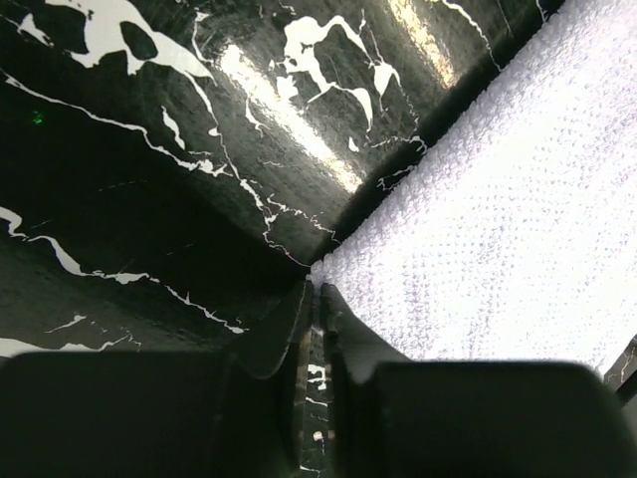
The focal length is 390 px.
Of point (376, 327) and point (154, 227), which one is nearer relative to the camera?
point (154, 227)

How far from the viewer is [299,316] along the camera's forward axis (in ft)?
0.382

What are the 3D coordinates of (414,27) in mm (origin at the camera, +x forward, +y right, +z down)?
(126, 31, -70)

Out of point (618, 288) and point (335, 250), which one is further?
point (618, 288)

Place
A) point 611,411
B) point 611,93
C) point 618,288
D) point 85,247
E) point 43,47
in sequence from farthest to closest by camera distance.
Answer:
point 618,288, point 611,93, point 85,247, point 43,47, point 611,411

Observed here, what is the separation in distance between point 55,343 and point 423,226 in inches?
5.30

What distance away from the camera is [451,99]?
0.469ft

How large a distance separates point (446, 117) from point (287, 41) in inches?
2.63

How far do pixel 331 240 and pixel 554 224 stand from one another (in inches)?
4.48

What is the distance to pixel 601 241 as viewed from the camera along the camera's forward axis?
0.207m

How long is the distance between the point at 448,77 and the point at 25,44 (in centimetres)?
12.6

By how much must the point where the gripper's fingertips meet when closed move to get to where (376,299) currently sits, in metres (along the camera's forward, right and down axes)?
(0.009, 0.025, 0.004)

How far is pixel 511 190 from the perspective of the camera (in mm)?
163

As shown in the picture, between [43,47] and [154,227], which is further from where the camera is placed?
[154,227]

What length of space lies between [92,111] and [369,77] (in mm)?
83

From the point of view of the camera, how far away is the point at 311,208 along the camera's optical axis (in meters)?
0.139

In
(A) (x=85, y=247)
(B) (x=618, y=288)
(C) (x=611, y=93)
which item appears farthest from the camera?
(B) (x=618, y=288)

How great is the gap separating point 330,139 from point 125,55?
64 mm

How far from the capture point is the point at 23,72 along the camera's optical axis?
0.092m

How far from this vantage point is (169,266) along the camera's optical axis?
0.127 metres

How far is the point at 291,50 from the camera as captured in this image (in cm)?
11.4

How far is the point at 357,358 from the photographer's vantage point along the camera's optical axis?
0.253 feet

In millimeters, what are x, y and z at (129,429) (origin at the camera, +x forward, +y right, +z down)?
(30, -15, 15)

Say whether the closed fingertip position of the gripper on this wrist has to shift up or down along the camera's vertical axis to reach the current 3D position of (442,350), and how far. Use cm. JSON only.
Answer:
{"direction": "down", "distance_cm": 3.3}

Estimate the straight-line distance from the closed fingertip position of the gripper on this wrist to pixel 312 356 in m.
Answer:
0.037

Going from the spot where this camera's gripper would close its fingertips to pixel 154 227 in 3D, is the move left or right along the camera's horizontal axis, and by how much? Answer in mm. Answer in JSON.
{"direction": "left", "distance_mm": 49}

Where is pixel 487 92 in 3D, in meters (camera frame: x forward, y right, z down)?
(0.146, 0.064, -0.057)
